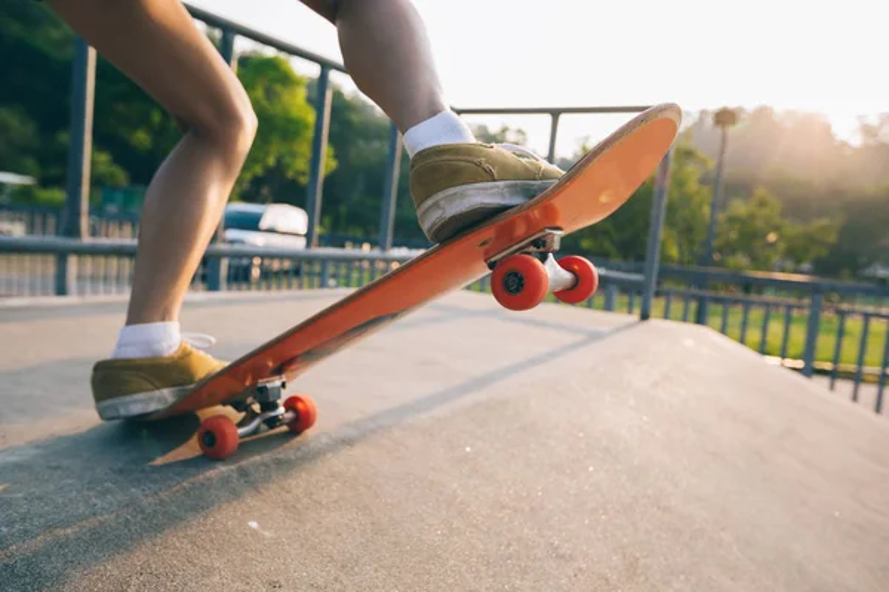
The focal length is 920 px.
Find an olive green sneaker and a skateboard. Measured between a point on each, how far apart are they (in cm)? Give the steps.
Olive green sneaker: at (473, 184), depth ≈ 113.1 cm
Skateboard: at (433, 277), depth ≈ 119.2 cm
Difference in the image plane ≈ 12.4 cm
Depth difference = 119.2 - 113.1 = 6.1 cm
Distance = sqrt(difference in the image plane^2 + depth difference^2) = sqrt(12.4^2 + 6.1^2) = 13.8 cm
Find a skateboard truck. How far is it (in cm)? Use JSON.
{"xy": [255, 418], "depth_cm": 131.0}
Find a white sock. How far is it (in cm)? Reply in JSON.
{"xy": [437, 132], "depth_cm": 116.0}
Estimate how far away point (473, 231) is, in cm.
114.0
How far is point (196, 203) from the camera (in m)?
1.32
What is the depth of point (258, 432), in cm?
133.7
